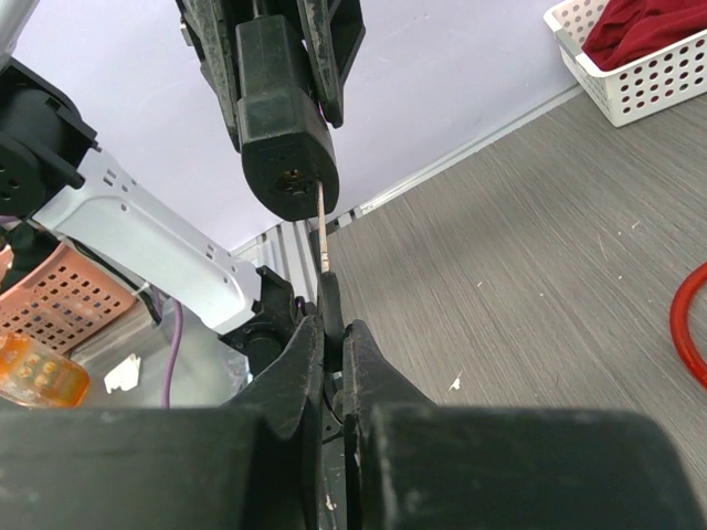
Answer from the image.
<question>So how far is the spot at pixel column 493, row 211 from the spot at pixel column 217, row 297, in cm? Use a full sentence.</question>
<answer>The distance of the spot at pixel column 493, row 211 from the spot at pixel column 217, row 297 is about 35.2 cm.</answer>
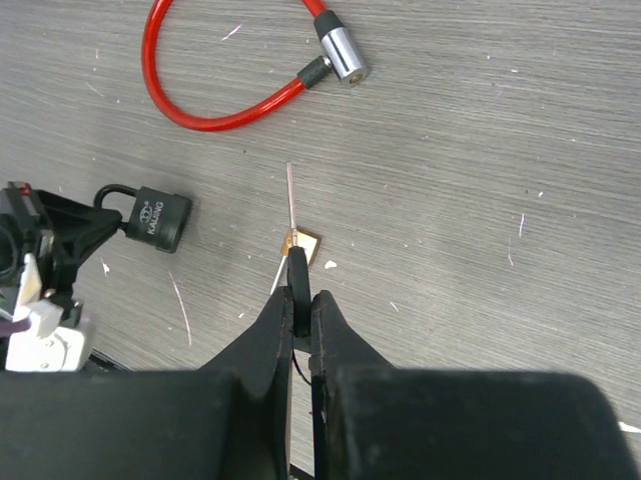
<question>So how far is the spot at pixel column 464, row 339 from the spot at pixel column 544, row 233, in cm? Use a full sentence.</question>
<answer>The distance of the spot at pixel column 464, row 339 from the spot at pixel column 544, row 233 is about 9.8 cm.</answer>
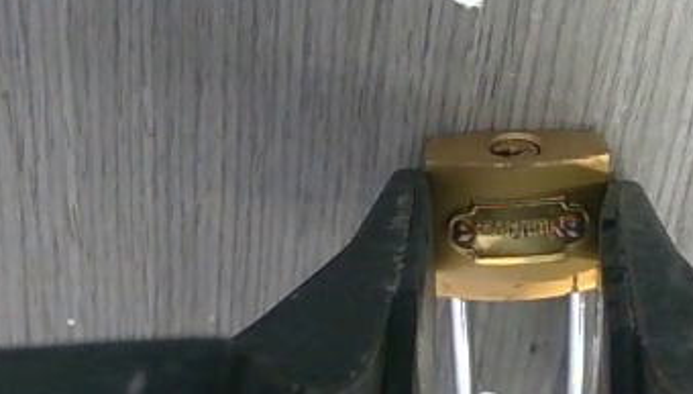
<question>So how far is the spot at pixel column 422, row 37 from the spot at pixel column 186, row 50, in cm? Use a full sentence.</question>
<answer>The distance of the spot at pixel column 422, row 37 from the spot at pixel column 186, row 50 is about 3.8 cm.</answer>
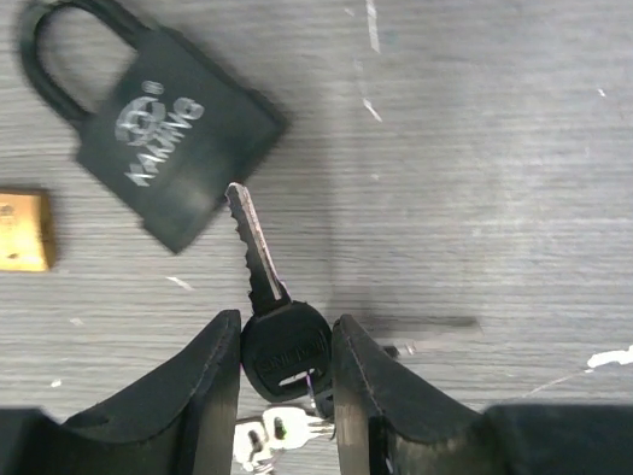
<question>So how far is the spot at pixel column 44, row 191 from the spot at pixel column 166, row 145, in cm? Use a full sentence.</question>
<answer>The distance of the spot at pixel column 44, row 191 from the spot at pixel column 166, row 145 is about 6.8 cm.</answer>
